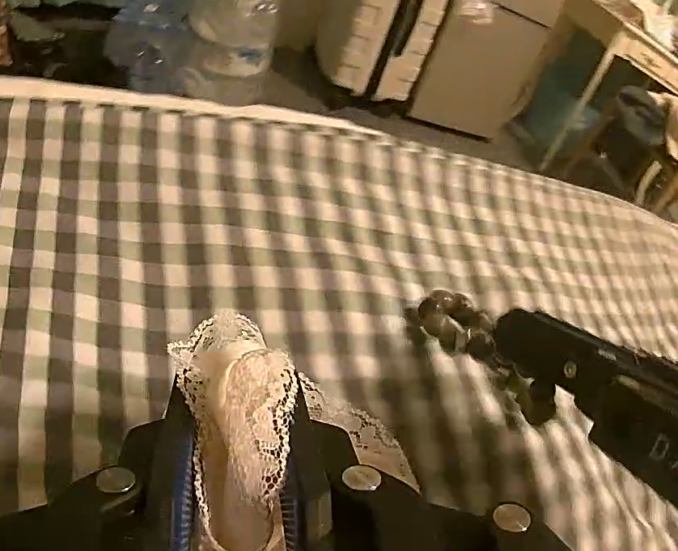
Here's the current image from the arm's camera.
Input: Of the checked bedspread at <88, 223> and the surface at <462, 33>, is the latter farther from the camera?
Output: Yes.
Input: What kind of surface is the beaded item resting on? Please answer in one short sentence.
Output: It is resting on a checked cloth.
Input: Camera distance of the surface at <103, 490>?
Output: That's 70 millimetres.
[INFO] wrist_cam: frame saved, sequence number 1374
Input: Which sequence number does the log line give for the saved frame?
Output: Sequence number 1374
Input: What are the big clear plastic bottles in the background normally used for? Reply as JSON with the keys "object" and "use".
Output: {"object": "large plastic bottles", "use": "holding water or other drinks"}
Input: Check if the surface at <430, 17> is closer to camera than the surface at <488, 506>.
Output: No.
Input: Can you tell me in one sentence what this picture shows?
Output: A black gripper holds a piece of cream lacy fabric over a checked cloth, with a string of round beads near another black device and bottles and furniture in the background.
